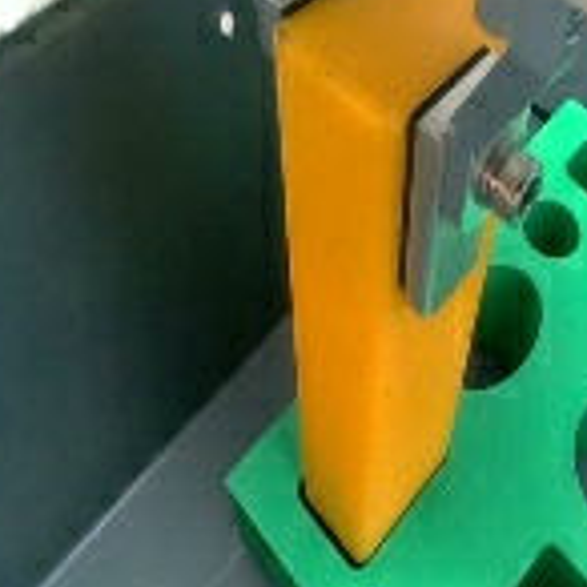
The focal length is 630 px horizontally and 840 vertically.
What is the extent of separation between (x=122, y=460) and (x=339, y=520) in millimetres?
114

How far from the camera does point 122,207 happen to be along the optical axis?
25.0cm

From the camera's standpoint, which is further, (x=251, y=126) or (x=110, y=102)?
(x=251, y=126)

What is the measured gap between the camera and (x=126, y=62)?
0.235 m

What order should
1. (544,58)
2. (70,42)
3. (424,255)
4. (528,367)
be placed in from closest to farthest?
1. (544,58)
2. (424,255)
3. (70,42)
4. (528,367)

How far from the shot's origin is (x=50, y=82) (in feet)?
0.721

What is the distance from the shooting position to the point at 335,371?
17.2cm

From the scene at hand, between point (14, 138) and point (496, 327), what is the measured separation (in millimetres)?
213

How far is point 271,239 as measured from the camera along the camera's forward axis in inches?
12.09

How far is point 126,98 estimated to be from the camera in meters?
0.239

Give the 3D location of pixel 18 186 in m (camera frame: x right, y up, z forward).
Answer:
(-0.093, 0.027, 0.223)

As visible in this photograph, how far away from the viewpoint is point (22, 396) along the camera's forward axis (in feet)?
0.804

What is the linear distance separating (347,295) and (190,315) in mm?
150

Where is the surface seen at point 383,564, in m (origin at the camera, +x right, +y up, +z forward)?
(0.033, -0.073, 0.220)

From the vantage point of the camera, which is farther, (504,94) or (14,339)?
(14,339)

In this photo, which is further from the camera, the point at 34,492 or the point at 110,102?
the point at 34,492

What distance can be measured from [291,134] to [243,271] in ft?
0.545

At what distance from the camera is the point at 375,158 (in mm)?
119

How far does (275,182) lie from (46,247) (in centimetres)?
10.6

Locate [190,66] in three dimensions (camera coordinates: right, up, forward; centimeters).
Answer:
(-3.9, 6.6, 25.2)

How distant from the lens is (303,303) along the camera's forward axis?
168 mm

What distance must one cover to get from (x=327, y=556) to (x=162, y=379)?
10.4cm

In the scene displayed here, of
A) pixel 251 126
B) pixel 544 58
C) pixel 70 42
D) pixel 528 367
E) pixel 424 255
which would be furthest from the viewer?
pixel 251 126
